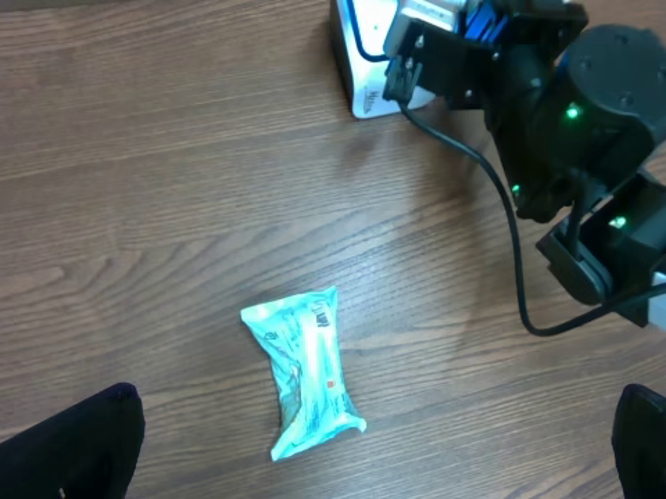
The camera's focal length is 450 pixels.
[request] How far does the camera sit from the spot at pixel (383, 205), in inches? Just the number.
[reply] 17.3
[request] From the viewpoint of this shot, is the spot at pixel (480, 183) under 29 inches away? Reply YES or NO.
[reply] YES.
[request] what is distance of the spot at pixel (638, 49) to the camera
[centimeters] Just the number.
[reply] 21.7
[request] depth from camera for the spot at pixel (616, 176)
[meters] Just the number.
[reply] 0.238
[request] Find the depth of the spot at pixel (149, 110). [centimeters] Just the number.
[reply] 44.4
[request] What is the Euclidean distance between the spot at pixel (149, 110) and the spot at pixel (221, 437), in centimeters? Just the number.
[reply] 30.8
